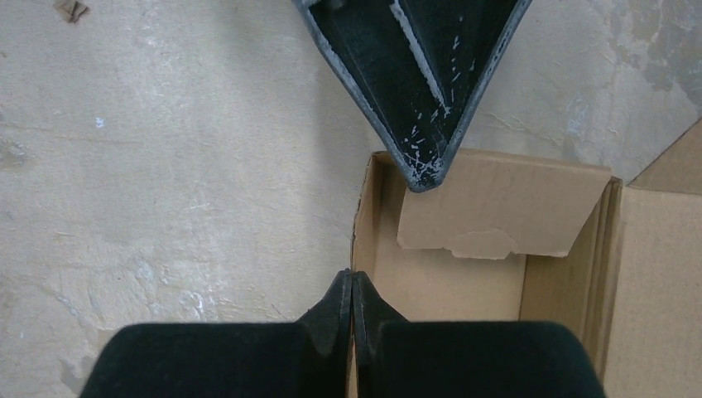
The gripper tips — how far from the box at pixel (451,278) in m?
Answer: about 0.080 m
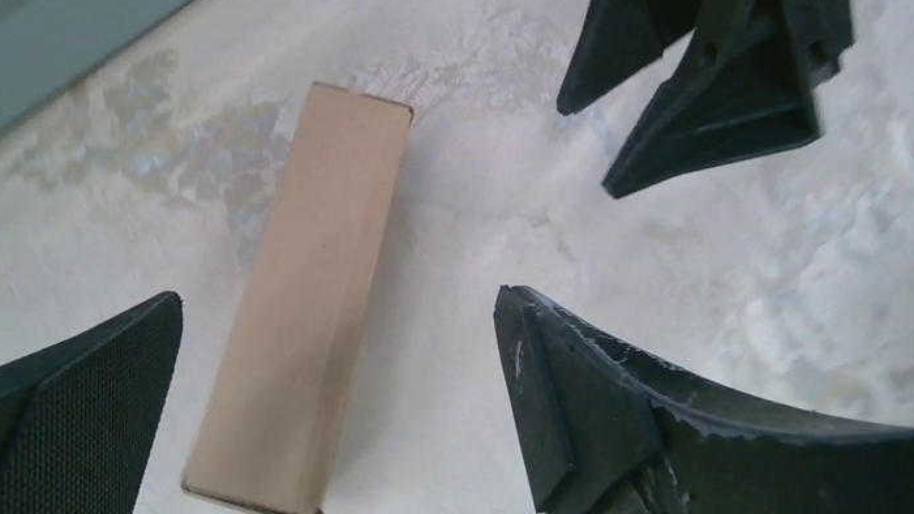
The gripper tips — how far from the paper box at pixel (317,305) in m?
Answer: about 0.081 m
